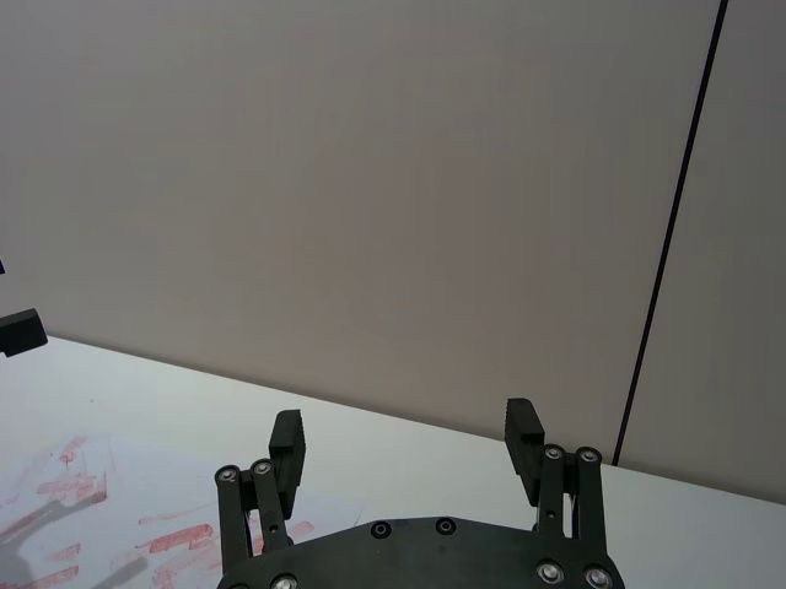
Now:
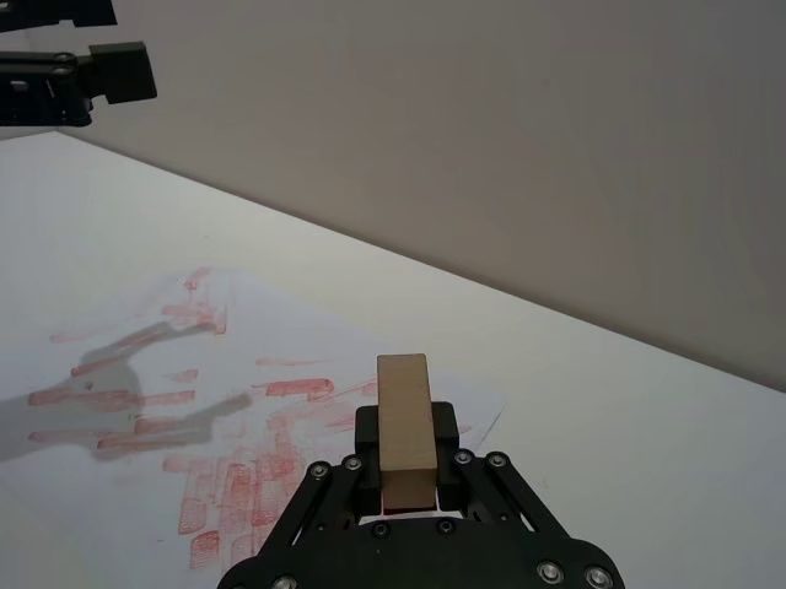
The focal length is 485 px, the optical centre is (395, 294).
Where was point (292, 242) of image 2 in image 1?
[166, 394]
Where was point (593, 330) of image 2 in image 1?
[430, 430]
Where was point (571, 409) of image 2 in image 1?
[414, 504]
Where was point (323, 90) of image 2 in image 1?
[181, 258]
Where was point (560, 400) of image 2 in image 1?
[405, 498]
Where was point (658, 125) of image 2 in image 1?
[442, 271]
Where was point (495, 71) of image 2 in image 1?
[320, 239]
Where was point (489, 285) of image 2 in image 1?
[346, 404]
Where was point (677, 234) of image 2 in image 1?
[474, 347]
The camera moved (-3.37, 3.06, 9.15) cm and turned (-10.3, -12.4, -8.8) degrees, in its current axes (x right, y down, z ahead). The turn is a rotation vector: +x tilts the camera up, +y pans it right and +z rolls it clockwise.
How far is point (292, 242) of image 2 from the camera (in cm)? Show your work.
Match in image 1: (166, 394)
Lens distortion: small
Corrected for the turn = (166, 394) rotated by (10.3, 12.4, 8.8) degrees = (281, 276)
Shift in y = 276 − 242 = 34 px
Pixels from centre = 276 − 294 = -18 px
Depth = (focal length × move down − pixels from centre × move ahead) ÷ shift = (485 × 3.06 − (-18) × 9.15) ÷ 34 = (1484.1 − (-164.7)) ÷ 34 = 1648.8 ÷ 34 = 48.5 cm
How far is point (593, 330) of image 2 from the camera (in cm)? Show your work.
Match in image 1: (430, 430)
Lens distortion: small
Corrected for the turn = (430, 430) rotated by (10.3, 12.4, 8.8) degrees = (521, 354)
Shift in x = 521 − 593 = -72 px
Pixels from centre = 521 − 395 = 126 px
Depth = (focal length × move right − pixels from centre × move ahead) ÷ shift = (485 × (-3.37) − 126 × 9.15) ÷ (-72) = (-1634.45 − 1152.9) ÷ (-72) = -2787.35 ÷ (-72) = 38.7 cm
